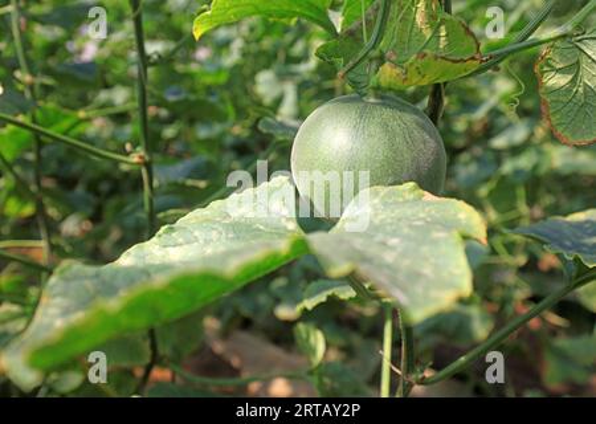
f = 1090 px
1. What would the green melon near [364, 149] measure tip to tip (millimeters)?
109 mm.
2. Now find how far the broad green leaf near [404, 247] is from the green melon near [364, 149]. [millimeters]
131 mm.
